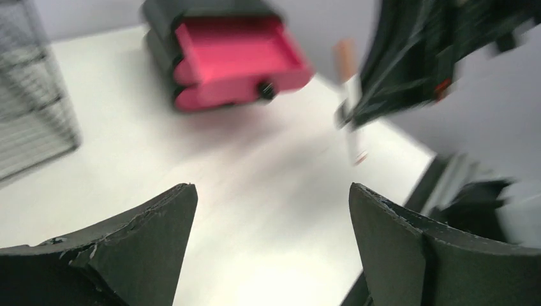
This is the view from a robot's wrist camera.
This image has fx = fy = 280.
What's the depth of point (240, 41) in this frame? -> 17.6 in from the camera.
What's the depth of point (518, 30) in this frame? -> 10.4 in from the camera.
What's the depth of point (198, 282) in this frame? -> 12.8 in from the camera.
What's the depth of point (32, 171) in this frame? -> 14.3 in from the camera.
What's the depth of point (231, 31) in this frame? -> 17.3 in from the camera.
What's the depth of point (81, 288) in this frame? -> 2.5 in from the camera.
